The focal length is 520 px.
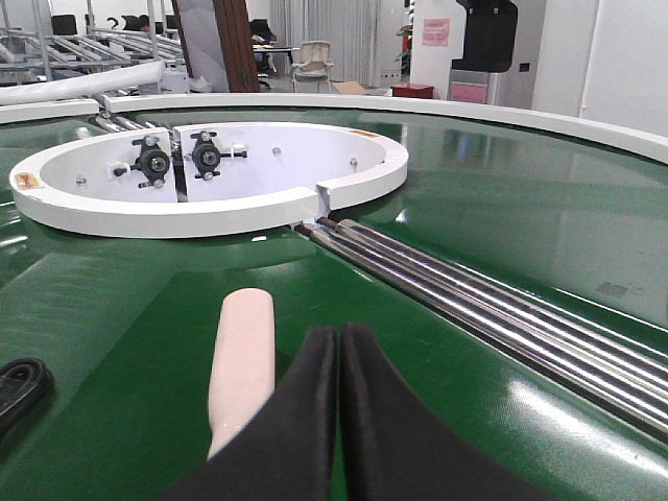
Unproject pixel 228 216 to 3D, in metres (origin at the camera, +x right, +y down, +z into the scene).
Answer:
(-0.130, -0.020, 0.623)

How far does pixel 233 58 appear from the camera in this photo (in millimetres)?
2060

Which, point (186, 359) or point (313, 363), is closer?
point (313, 363)

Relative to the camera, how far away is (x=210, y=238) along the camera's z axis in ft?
2.069

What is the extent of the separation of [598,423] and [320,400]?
0.326m

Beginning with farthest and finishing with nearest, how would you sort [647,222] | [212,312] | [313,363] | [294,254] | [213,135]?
[213,135] → [647,222] → [294,254] → [212,312] → [313,363]

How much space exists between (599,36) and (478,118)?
2.478 meters

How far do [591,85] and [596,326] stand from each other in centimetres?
350.3

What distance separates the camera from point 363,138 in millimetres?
1033

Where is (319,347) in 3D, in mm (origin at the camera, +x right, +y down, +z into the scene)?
(-3, 24, 106)

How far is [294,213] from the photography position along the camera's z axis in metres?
0.662

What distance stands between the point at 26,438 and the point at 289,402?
12.83 inches

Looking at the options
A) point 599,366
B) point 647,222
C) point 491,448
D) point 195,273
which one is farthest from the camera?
point 647,222

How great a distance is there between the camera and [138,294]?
0.501 meters

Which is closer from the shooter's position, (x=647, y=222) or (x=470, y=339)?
(x=470, y=339)

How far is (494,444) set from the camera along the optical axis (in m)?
0.325

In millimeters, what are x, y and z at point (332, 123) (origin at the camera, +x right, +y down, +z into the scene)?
(-9, -304, 1430)

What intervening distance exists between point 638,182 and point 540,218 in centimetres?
29.1

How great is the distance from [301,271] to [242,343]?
230mm

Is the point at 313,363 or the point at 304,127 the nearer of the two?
the point at 313,363

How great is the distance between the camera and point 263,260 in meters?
0.576

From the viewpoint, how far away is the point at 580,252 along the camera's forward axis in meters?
0.605

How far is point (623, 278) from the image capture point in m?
0.542
